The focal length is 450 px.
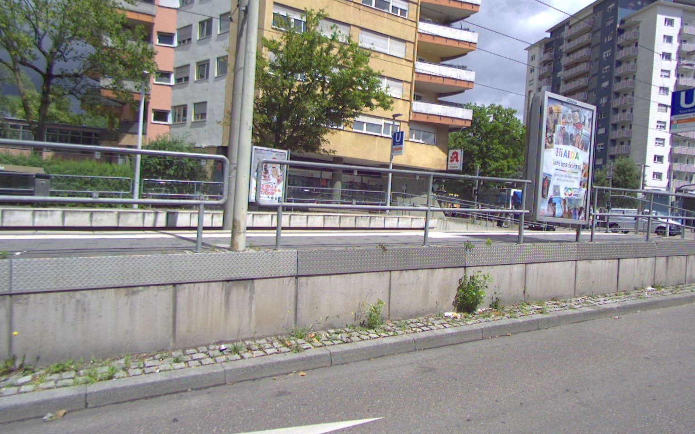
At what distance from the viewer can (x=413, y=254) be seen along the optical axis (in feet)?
18.1

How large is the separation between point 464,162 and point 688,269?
32.0 m

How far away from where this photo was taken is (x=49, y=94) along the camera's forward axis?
83.9 feet

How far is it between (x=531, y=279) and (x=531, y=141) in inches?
76.8

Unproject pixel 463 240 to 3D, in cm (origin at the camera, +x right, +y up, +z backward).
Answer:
(151, -30, -595)

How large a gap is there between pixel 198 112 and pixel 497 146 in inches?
1013

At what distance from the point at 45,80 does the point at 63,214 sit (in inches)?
713

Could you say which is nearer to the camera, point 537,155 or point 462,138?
point 537,155

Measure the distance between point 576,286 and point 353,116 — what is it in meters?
24.9

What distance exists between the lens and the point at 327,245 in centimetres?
515

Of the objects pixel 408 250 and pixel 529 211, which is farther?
pixel 529 211

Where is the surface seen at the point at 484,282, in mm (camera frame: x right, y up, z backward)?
(1845, -848, -6156)

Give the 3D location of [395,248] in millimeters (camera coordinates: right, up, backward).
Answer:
(571, -357, -5407)

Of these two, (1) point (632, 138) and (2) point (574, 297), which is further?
(1) point (632, 138)

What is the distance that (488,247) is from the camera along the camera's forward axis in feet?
20.2

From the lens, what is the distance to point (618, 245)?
7845 mm

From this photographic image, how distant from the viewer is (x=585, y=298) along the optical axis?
6.85 m

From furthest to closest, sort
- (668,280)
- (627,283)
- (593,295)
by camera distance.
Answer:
(668,280) → (627,283) → (593,295)

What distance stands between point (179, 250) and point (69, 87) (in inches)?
1090

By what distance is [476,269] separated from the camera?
6.10 m

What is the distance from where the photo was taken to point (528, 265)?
6.64 metres

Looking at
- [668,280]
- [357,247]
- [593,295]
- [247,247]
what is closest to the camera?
[247,247]

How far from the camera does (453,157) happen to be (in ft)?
112
